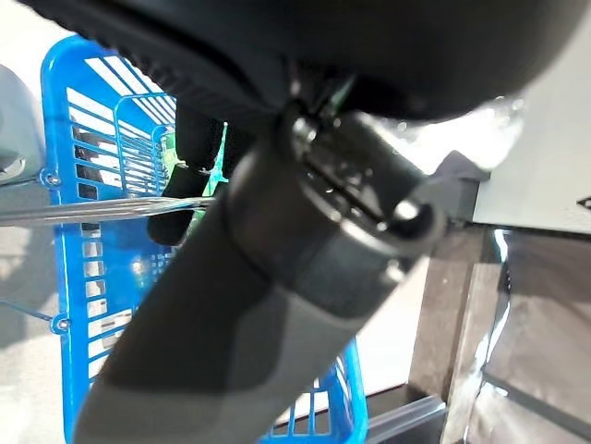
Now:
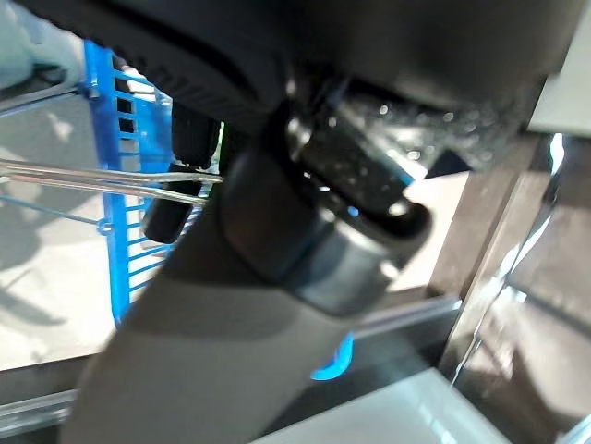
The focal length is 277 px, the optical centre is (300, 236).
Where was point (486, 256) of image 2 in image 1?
[459, 349]
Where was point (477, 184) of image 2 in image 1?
[437, 276]
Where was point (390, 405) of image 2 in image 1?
out of view
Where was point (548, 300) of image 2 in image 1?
[529, 394]
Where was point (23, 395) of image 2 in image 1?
out of view
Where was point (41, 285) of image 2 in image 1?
out of view
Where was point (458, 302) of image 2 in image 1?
[441, 404]
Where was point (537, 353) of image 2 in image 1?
out of view
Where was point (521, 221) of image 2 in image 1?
[484, 311]
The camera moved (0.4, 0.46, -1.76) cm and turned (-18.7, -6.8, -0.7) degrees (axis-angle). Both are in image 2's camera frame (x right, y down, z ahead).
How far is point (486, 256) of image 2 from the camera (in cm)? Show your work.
Match in image 1: (459, 349)
Lens distortion: small
Corrected for the turn = (459, 349) rotated by (18.7, 6.8, 0.7) degrees = (490, 259)
Parallax in x = 490 - 486 = 4 px, too small to triangulate
Depth by eye ≈ 84.5 cm
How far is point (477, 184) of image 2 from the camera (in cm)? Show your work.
Match in image 1: (437, 276)
Lens distortion: small
Corrected for the turn = (437, 276) rotated by (18.7, 6.8, 0.7) degrees = (482, 186)
Parallax in x = 482 - 477 = 5 px, too small to triangulate
Depth by eye ≈ 84.6 cm
